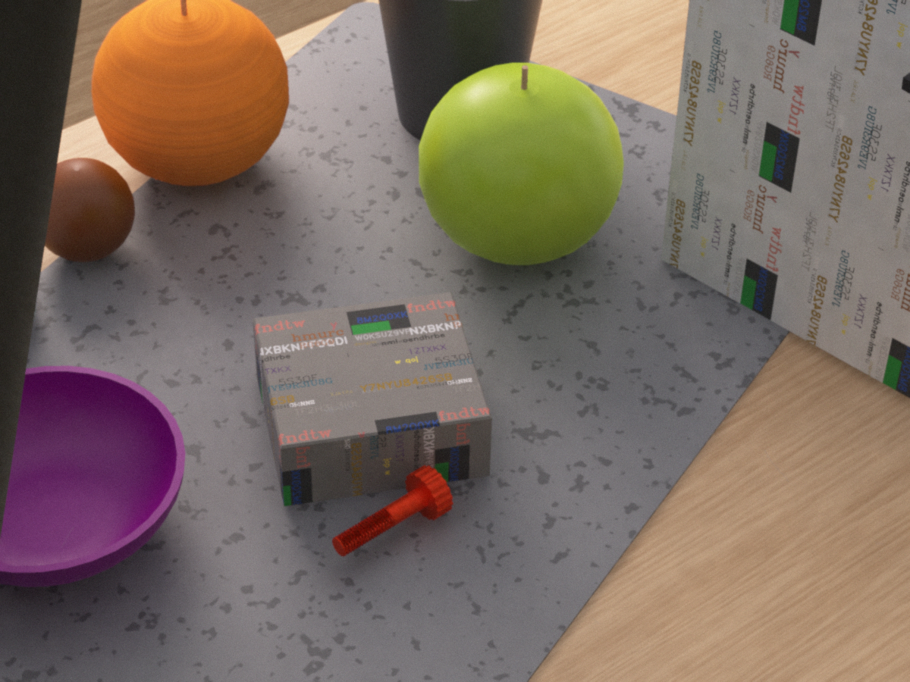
Q1. how far away is the bolt seen at x=418, y=498 from the camera in this shot
Measure in inches. A rough figure will do. Answer in a sentence.
A1. The estimated depth of the bolt seen at x=418, y=498 from the camera is 30 inches.

Q2. Give the depth of the spot at x=202, y=173 relative to the camera. Measure in inches. A rough figure will do. Answer in a sentence.
A2. The camera's distance to the spot at x=202, y=173 comes out to 35 inches.

Q3. Depth to the box seen at x=370, y=397, please. Measure in inches. A rough figure will do. Answer in a sentence.
A3. Relative to the camera, the box seen at x=370, y=397 sits at a depth of 31 inches.

Q4. Camera-to-spot at x=72, y=75 range in inches? A rough figure will do. Tell me briefly.
A4. The spot at x=72, y=75 sits 92 inches from the camera.

